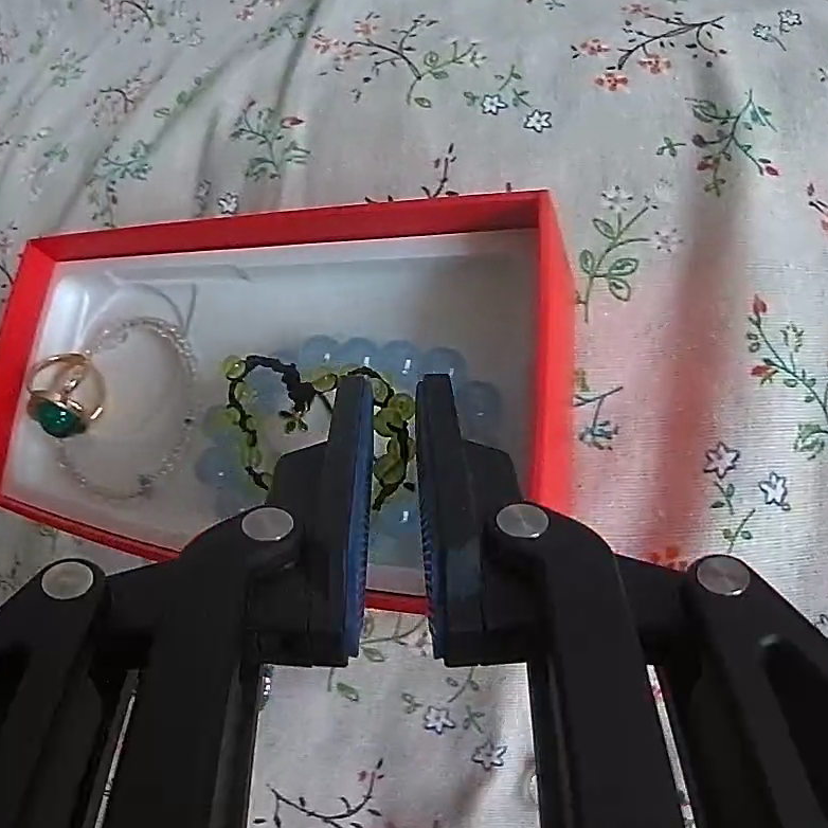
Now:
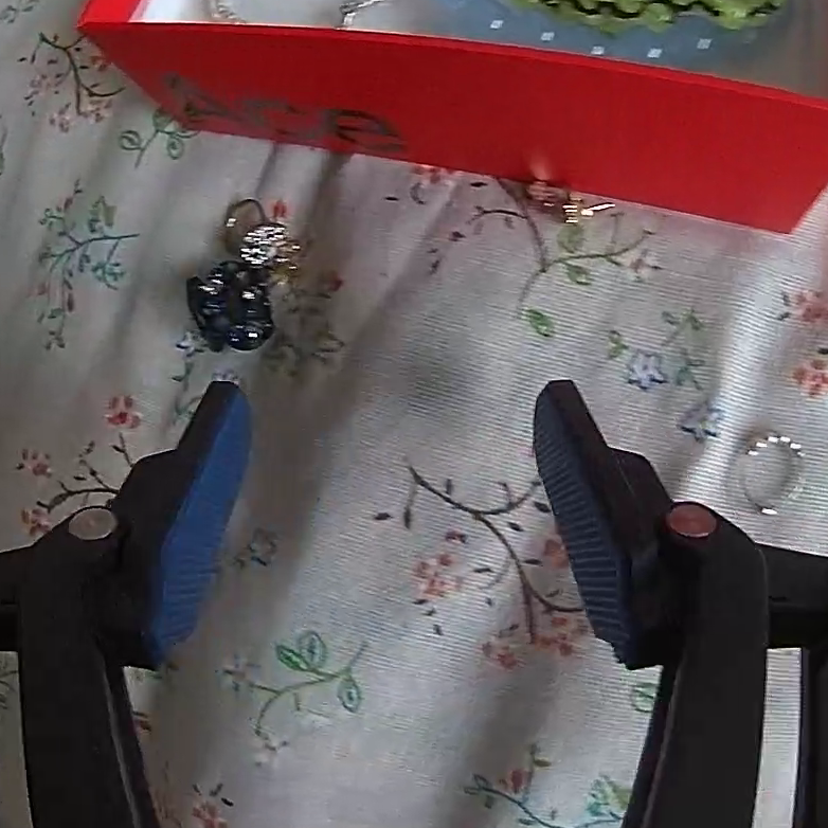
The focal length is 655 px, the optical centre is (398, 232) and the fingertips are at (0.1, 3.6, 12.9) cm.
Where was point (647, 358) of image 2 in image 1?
[438, 711]
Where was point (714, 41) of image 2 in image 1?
[408, 515]
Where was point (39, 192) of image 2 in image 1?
out of view
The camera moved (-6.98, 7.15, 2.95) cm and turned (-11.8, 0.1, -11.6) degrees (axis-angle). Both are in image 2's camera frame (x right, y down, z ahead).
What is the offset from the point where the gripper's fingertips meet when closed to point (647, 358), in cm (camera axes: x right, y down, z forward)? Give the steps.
Same point in image 1: (438, 711)
Lens distortion: too large to triangulate
Depth by eye: about 14.0 cm
Right of the camera: about 5.7 cm
Down from the camera: about 2.9 cm
Offset = (right, down, depth) - fingertips = (5.7, 2.9, 14.0) - (0.1, 3.6, 12.9) = (5.6, -0.7, 1.1) cm
Between the fingers? no
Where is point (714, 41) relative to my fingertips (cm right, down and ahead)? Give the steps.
Same point in image 1: (408, 515)
Lens distortion: too large to triangulate
Depth by eye: about 11.5 cm
Right of the camera: about 6.3 cm
Down from the camera: about -3.8 cm
Offset = (right, down, depth) - fingertips = (6.3, -3.8, 11.5) - (0.1, 3.6, 12.9) = (6.2, -7.4, -1.4) cm
Between the fingers? no
